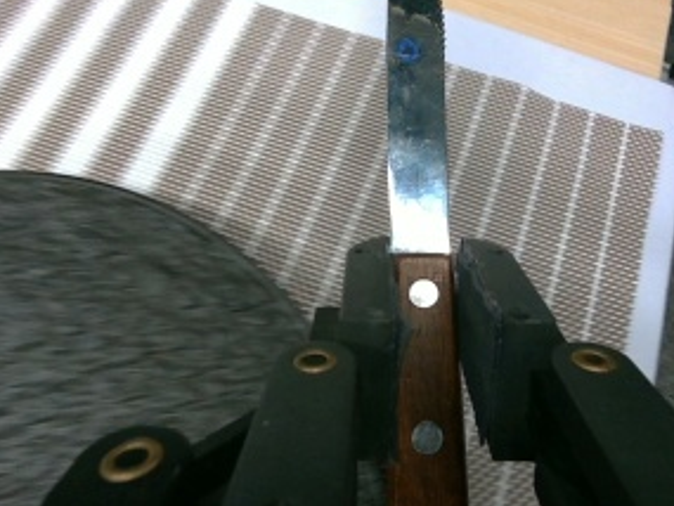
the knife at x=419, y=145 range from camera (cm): 10
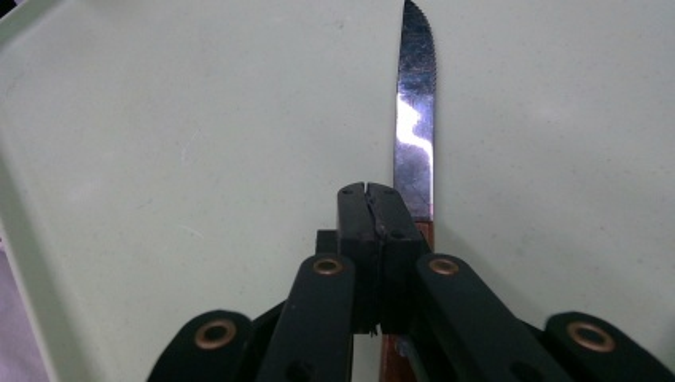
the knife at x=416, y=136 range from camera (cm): 13
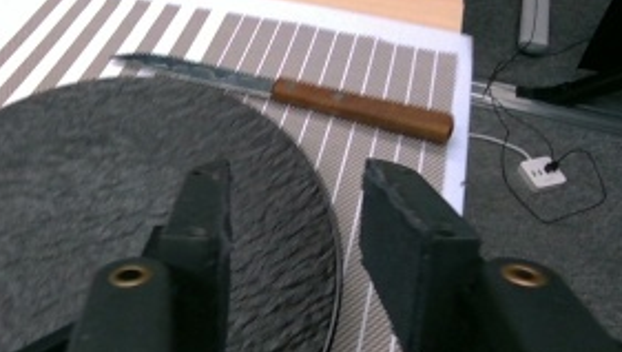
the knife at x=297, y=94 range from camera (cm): 27
